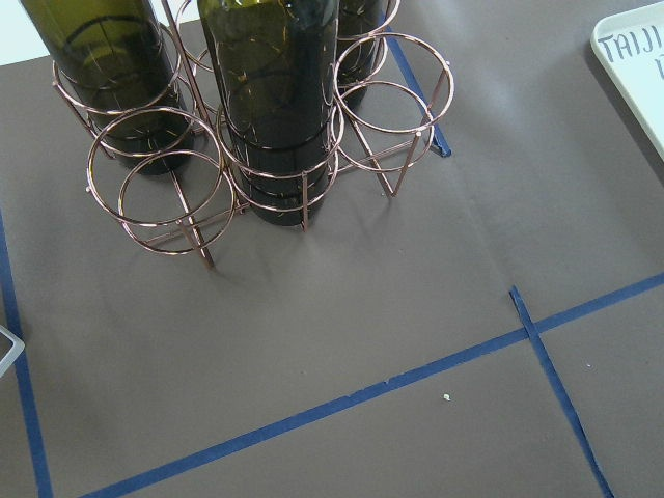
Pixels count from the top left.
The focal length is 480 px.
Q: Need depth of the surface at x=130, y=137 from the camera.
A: 37.9 cm.
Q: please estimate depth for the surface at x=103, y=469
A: 36.0 cm.
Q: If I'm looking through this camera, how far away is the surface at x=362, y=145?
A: 45.8 cm.
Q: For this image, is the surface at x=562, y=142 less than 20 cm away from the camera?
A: No.
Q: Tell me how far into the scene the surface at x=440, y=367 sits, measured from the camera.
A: 39.9 cm.
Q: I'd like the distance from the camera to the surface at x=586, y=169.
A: 46.7 cm.
